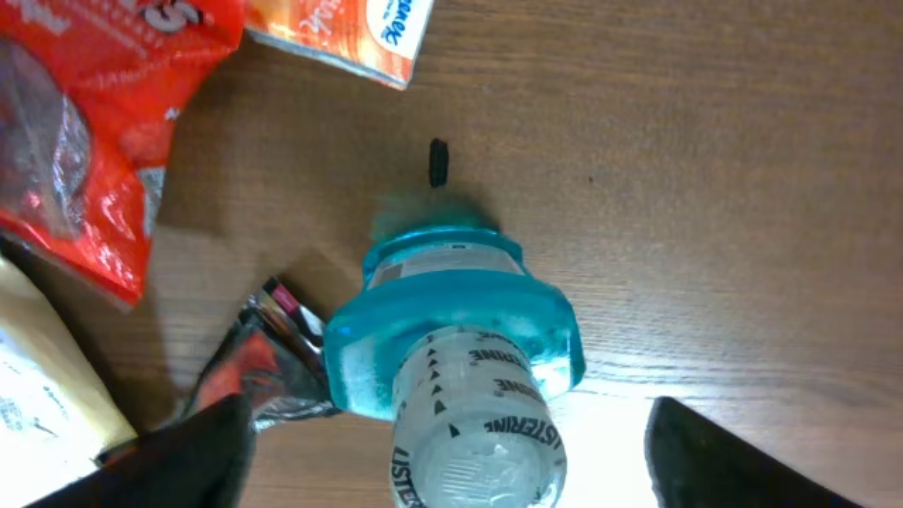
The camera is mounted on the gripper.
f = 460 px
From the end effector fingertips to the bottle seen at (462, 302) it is 3.2 centimeters.
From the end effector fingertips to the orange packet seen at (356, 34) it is 16.6 centimeters.
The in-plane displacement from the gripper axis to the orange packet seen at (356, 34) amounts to 4.0 centimeters left and 7.5 centimeters up.
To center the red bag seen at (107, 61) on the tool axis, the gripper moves 12.8 centimeters left and 6.6 centimeters up.
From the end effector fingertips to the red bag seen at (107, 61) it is 18.2 centimeters.
